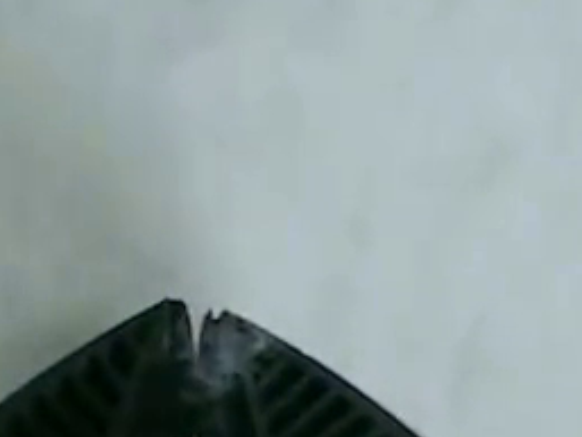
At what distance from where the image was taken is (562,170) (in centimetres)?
15.5

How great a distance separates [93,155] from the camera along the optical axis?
0.137m

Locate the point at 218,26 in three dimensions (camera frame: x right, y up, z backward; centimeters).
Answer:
(-1.0, 2.6, -14.0)

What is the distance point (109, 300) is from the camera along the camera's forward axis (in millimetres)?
139

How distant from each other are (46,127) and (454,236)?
0.061 metres

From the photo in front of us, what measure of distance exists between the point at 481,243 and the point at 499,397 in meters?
0.024

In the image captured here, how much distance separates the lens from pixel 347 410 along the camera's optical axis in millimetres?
112

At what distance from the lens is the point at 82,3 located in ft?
0.442

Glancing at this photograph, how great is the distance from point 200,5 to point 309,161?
0.087ft

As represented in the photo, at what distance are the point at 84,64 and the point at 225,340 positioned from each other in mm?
42

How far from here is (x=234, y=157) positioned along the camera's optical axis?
0.466ft

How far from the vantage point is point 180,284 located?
14.2 centimetres

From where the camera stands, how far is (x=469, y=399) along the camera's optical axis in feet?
0.509

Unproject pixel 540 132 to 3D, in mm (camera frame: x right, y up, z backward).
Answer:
(37, 13, -154)

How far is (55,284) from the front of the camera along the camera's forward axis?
0.450 ft

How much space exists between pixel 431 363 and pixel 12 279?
62 millimetres

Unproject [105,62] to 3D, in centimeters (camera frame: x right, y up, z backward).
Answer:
(-2.5, 2.1, -13.6)

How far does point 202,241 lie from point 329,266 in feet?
0.062
